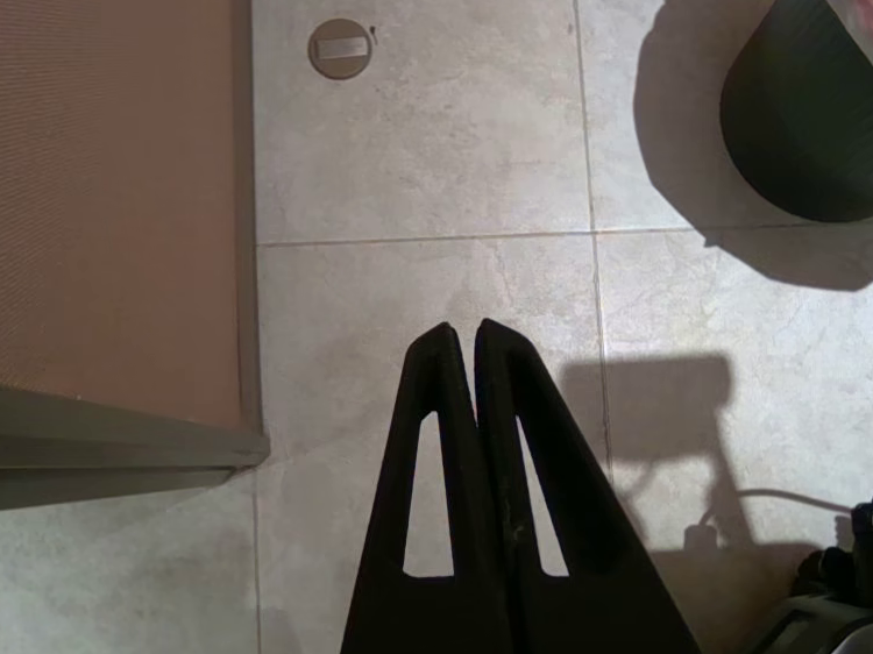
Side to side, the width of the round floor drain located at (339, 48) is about 5.9 cm.
